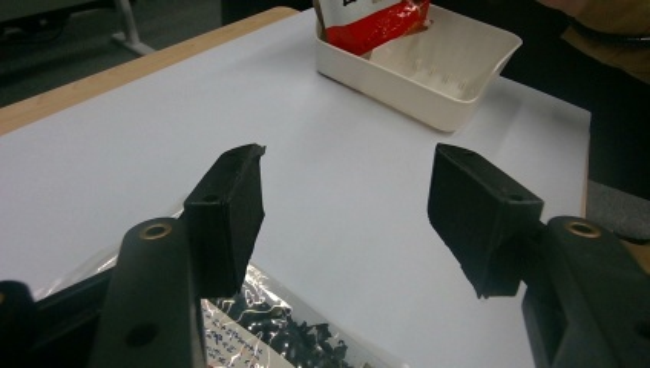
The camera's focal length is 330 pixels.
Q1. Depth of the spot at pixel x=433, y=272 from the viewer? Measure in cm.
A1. Maybe 27.3cm.

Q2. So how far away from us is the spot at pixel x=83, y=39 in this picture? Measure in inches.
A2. I'd say 66.4in.

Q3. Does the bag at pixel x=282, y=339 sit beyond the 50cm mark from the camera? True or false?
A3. false

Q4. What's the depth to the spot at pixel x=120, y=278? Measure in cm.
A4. I'd say 6.0cm.

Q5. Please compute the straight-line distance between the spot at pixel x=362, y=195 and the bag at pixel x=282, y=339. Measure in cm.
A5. Around 15.7cm.

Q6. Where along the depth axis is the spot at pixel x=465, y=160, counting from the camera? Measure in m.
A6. Its depth is about 0.095m.

